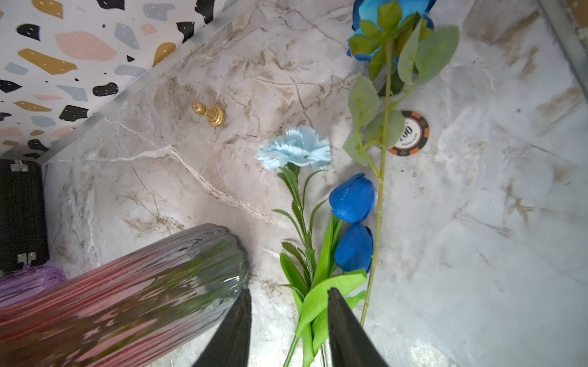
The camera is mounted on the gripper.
the surface at (137, 23) farther than the surface at (424, 103) by: 9.8 centimeters
Distance (the surface at (137, 23), the surface at (209, 32)): 9.7 centimeters
the surface at (292, 207) depth (from camera): 21.9 centimeters
the surface at (54, 87) observed depth: 34.4 centimeters
